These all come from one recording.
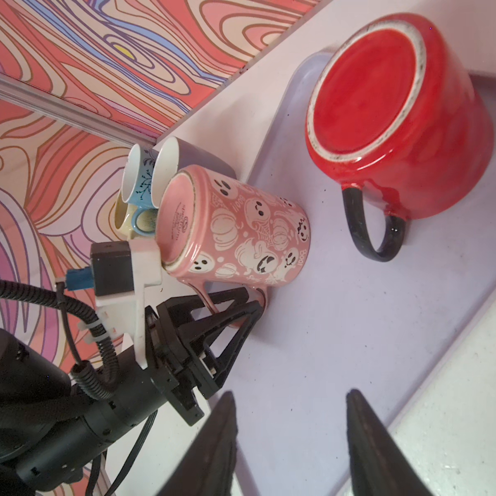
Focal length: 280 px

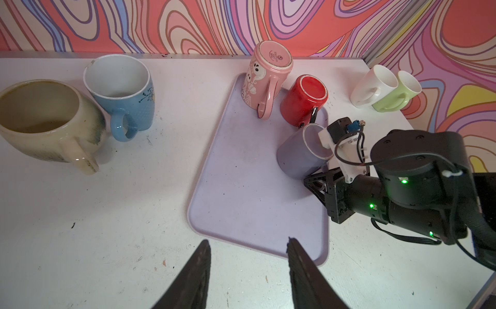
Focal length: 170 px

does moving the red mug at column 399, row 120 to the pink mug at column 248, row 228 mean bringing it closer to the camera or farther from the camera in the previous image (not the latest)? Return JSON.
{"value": "farther"}
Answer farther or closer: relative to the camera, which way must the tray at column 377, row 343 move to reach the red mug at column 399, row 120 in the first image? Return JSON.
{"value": "closer"}
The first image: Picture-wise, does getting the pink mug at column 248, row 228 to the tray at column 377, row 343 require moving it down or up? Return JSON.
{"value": "down"}
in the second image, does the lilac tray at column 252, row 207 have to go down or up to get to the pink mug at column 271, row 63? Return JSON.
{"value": "up"}
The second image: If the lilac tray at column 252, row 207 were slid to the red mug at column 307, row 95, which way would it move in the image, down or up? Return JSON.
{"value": "up"}
